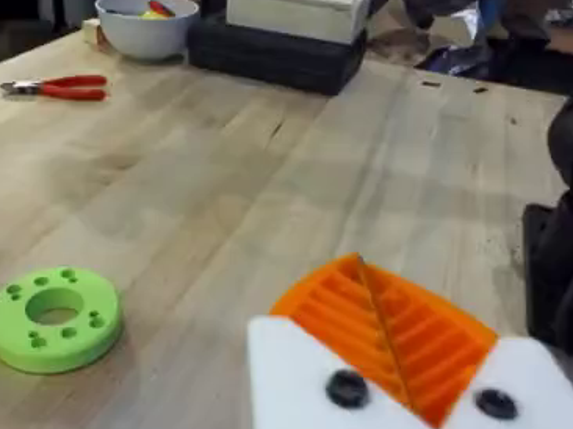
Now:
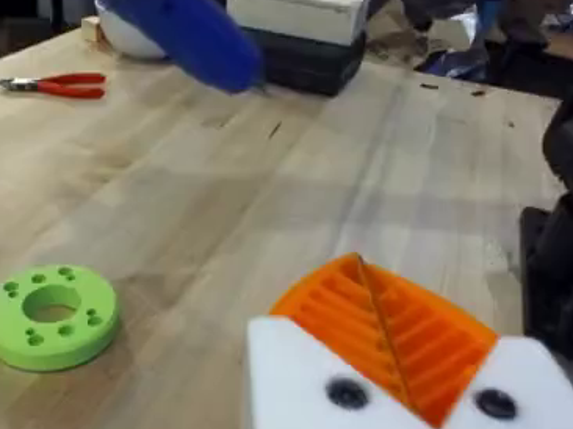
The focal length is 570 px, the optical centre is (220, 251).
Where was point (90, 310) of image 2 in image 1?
[92, 312]
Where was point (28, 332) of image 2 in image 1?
[31, 335]
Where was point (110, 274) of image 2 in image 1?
[112, 276]
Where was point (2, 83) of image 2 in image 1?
[4, 87]
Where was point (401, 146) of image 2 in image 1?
[403, 144]
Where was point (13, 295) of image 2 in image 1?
[16, 297]
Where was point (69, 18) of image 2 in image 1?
[71, 20]
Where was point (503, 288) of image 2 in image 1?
[505, 286]
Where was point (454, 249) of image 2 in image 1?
[457, 247]
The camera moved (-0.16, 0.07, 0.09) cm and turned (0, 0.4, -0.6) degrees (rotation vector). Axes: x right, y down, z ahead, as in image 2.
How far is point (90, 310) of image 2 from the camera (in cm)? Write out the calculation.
Same point in image 1: (92, 312)
Lens distortion: small
With the camera's turn undone = (92, 312) rotated by (0, -0.4, 0.6) degrees = (87, 311)
Shift in x = 87 − 90 = -3 px, too small to triangulate
Depth ≈ 38.1 cm
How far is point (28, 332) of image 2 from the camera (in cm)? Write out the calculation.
Same point in image 1: (31, 335)
Lens distortion: small
With the camera's turn undone = (31, 335) rotated by (0, -0.4, 0.6) degrees = (26, 333)
Shift in x = 26 − 28 = -2 px, too small to triangulate
Depth ≈ 36.2 cm
